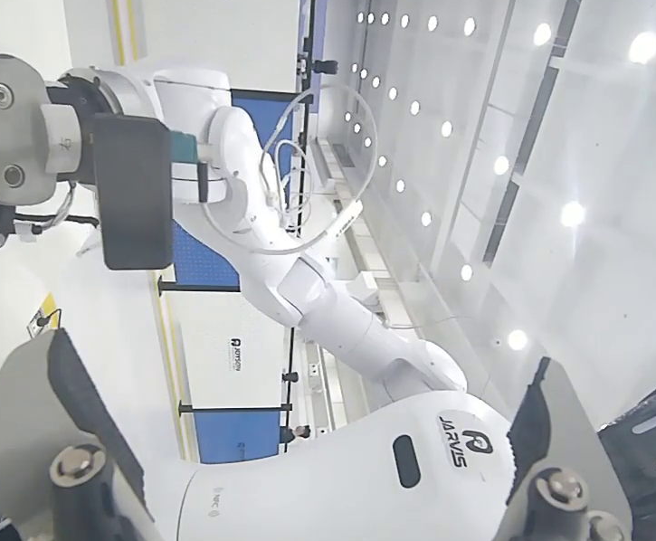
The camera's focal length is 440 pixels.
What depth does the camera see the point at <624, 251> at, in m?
4.583 metres.

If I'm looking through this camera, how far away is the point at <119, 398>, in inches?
98.8 inches.

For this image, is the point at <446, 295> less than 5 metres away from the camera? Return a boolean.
False

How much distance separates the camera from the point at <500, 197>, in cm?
613.1 centimetres.

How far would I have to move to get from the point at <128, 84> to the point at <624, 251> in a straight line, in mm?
5385 millimetres.

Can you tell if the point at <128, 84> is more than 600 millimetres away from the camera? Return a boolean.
False

